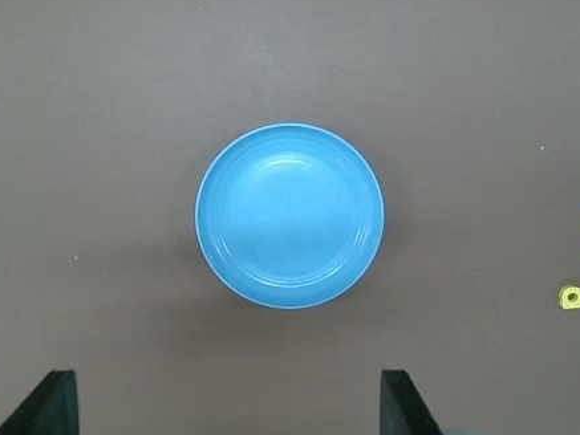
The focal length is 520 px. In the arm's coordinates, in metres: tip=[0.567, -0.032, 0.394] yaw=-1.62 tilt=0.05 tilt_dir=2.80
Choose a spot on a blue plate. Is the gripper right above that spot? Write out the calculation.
Blue plate: at (290, 198)
Going straight down, the gripper lands at: (258, 195)
Offset right in the image ≈ 0.034 m
Offset up in the image ≈ -0.004 m
Image right, in the arm's axes = (cos(yaw), sin(yaw)) = (cos(-1.62), sin(-1.62)) = (-0.049, -0.999)
Image up, in the arm's axes = (-sin(yaw), cos(yaw)) = (0.999, -0.049)
Move = offset right × image right + offset up × image up = 0.034 × (-0.049, -0.999) + (-0.004) × (0.999, -0.049) = (-0.006, -0.034) m
Goal = tip + move = (0.567, -0.032) + (-0.006, -0.034) = (0.561, -0.066) m
Length of the move = √((-0.006)² + (-0.034)²) = 0.035 m
Lined up (within 0.02 m)? 0.035 ≥ 0.02, so no
